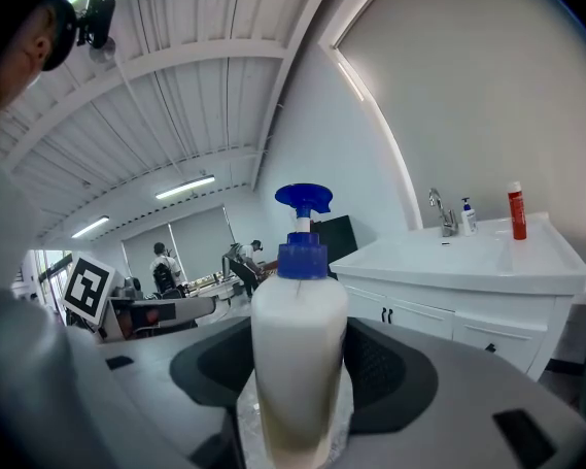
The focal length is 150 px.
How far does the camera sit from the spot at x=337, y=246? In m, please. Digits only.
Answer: 1.27
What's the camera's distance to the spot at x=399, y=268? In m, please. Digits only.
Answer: 0.50
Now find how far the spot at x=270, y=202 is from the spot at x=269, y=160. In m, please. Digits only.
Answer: 1.03
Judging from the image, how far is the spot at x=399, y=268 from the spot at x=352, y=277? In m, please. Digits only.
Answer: 0.32
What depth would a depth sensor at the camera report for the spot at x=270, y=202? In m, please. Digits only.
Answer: 3.61
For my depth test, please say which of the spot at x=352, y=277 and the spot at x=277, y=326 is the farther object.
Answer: spot at x=352, y=277
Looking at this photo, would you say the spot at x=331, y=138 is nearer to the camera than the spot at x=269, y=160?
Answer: Yep.
